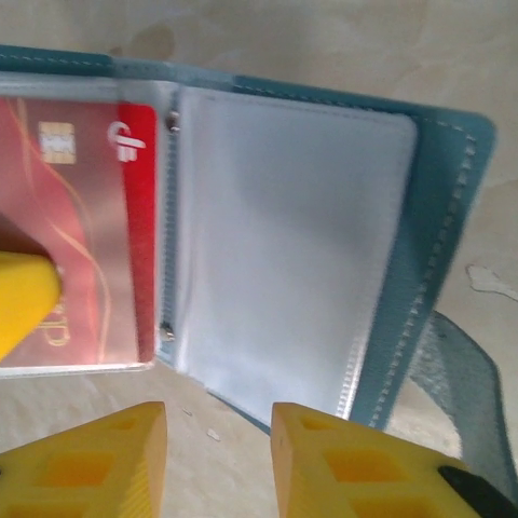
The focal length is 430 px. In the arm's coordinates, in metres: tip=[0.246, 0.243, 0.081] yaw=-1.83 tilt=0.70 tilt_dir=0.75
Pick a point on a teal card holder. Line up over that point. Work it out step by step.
Teal card holder: pixel (438, 205)
Going straight down, the gripper lands at: (277, 385)
Gap right in the image ≈ 0.039 m
Gap up in the image ≈ 0.048 m
Image right, in the arm's axes = (cos(yaw), sin(yaw)) = (cos(-1.83), sin(-1.83)) = (-0.256, -0.967)
Image up, in the arm's axes = (-sin(yaw), cos(yaw)) = (0.967, -0.256)
Move = gap right × image right + gap up × image up = 0.039 × (-0.256, -0.967) + 0.048 × (0.967, -0.256) = (0.036, -0.050) m
Target = tip + move = (0.246, 0.243) + (0.036, -0.050) = (0.282, 0.193) m
Distance to move = √(0.036² + (-0.050)²) = 0.062 m
Lined up already (within 0.02 m)? 0.062 ≥ 0.02, so no
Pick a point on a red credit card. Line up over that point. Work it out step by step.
Red credit card: pixel (33, 205)
Going straight down, the gripper lands at: (277, 385)
Gap right in the image ≈ -0.062 m
Gap up in the image ≈ 0.049 m
Image right, in the arm's axes = (cos(yaw), sin(yaw)) = (cos(-1.83), sin(-1.83)) = (-0.256, -0.967)
Image up, in the arm's axes = (-sin(yaw), cos(yaw)) = (0.967, -0.256)
Move = gap right × image right + gap up × image up = -0.062 × (-0.256, -0.967) + 0.049 × (0.967, -0.256) = (0.063, 0.047) m
Target = tip + move = (0.246, 0.243) + (0.063, 0.047) = (0.309, 0.290) m
Distance to move = √(0.063² + 0.047²) = 0.079 m
Lined up already (within 0.02 m)? 0.079 ≥ 0.02, so no
